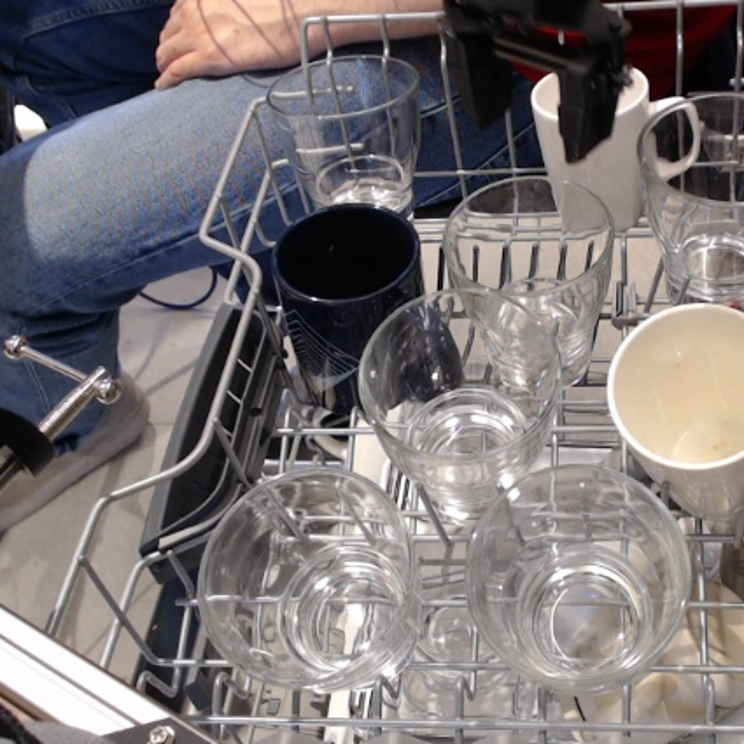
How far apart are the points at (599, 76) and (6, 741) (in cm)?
32.9
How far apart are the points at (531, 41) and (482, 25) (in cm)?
2.9
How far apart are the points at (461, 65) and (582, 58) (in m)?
0.069
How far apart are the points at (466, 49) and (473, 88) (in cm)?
2.1
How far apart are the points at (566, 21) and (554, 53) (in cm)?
2.0
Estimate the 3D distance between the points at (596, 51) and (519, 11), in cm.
3.7
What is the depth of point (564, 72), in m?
0.463
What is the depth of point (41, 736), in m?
0.290
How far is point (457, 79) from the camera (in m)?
0.508
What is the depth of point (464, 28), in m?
0.491
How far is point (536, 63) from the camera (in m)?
0.479
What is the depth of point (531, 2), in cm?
44.9
